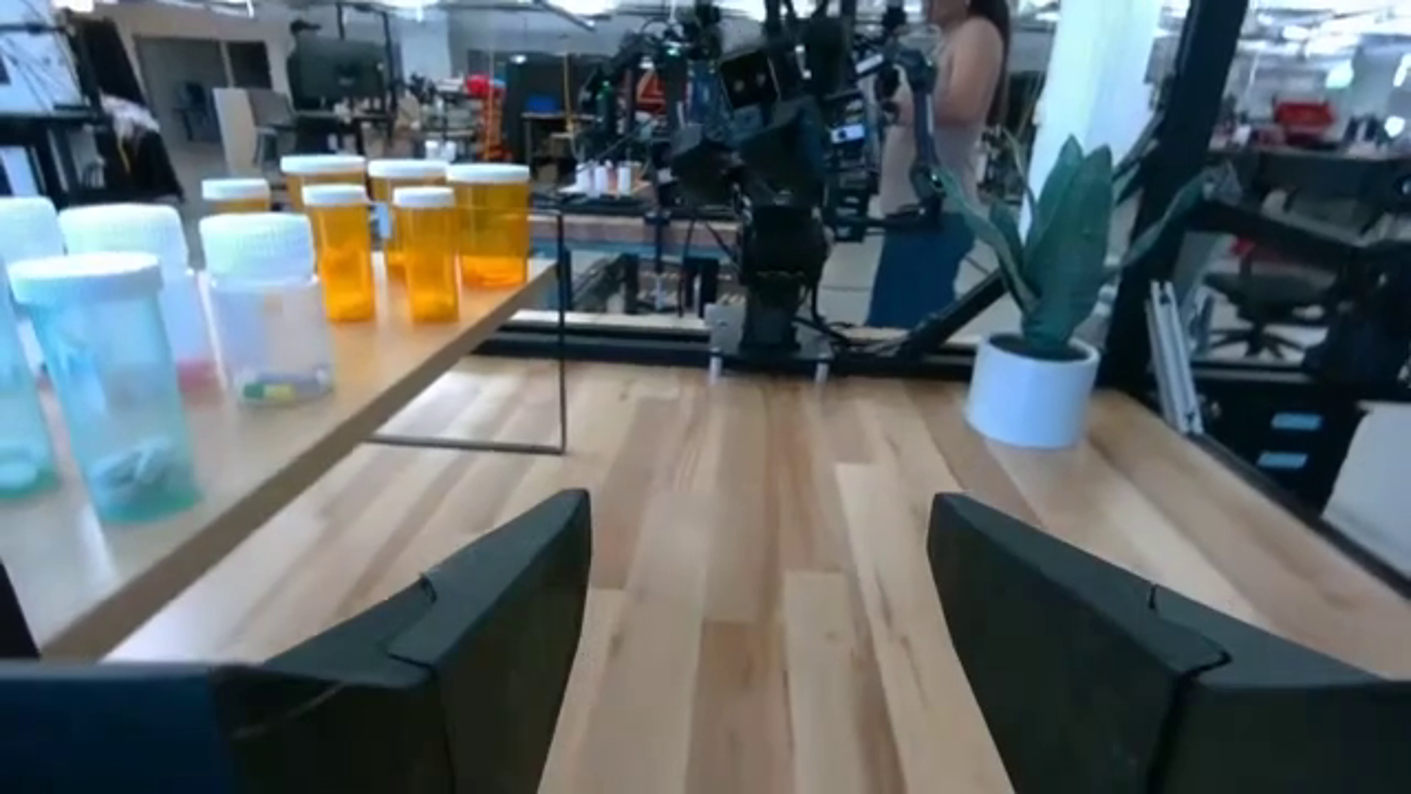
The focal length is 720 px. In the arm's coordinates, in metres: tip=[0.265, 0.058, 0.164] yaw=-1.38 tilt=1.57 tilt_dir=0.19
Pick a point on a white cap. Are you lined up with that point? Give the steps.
White cap: at (71, 279)
Going straight down, the gripper lands: below the image
Offset right in the image ≈ -0.148 m
Offset up in the image ≈ 0.055 m
Image right, in the arm's axes = (cos(yaw), sin(yaw)) = (cos(-1.38), sin(-1.38)) = (0.190, -0.982)
Image up, in the arm's axes = (-sin(yaw), cos(yaw)) = (0.982, 0.190)
Move = offset right × image right + offset up × image up = -0.148 × (0.190, -0.982) + 0.055 × (0.982, 0.190) = (0.026, 0.156) m
New position = tip + move = (0.265, 0.058) + (0.026, 0.156) = (0.291, 0.214) m
Distance to move = √(0.026² + 0.156²) = 0.158 m
Lined up (within 0.02 m)? 0.158 ≥ 0.02, so no
